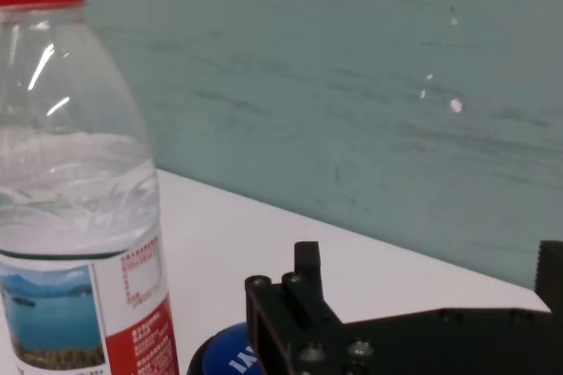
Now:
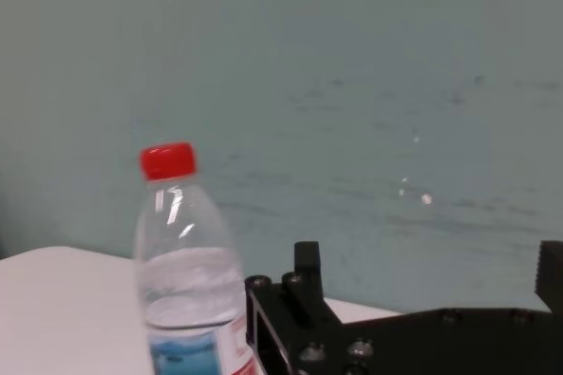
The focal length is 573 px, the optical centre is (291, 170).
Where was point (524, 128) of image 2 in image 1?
out of view
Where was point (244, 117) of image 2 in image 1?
out of view
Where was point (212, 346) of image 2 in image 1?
[86, 288]
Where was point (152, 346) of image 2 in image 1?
[1, 276]
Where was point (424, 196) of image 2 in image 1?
[454, 102]
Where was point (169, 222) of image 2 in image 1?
[32, 85]
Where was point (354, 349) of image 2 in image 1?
on the gripper
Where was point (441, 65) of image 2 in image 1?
out of view
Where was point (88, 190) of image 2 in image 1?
hidden
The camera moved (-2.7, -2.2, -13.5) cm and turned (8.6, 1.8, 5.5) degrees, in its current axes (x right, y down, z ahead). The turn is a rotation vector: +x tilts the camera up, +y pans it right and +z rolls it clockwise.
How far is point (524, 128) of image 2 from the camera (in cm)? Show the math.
Same point in image 1: out of view, so can't triangulate
Depth ~ 47.8 cm
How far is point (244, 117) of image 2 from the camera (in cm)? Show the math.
Same point in image 1: out of view, so can't triangulate
Depth ~ 67.5 cm
